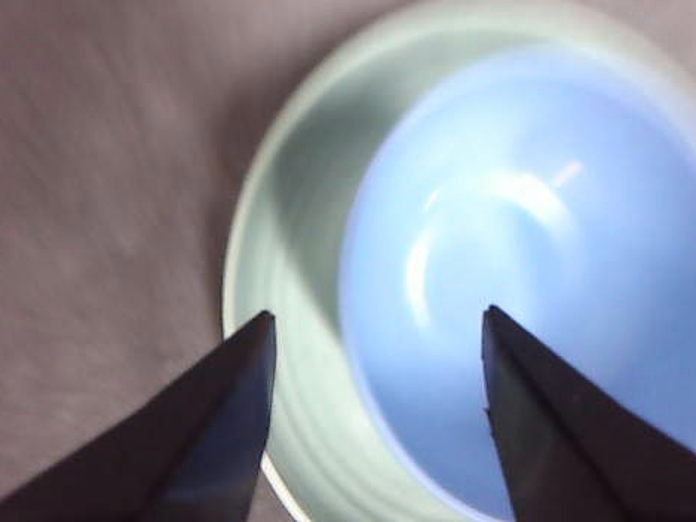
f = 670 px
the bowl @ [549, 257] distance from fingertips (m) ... 0.146
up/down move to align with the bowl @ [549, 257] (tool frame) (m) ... down by 0.051
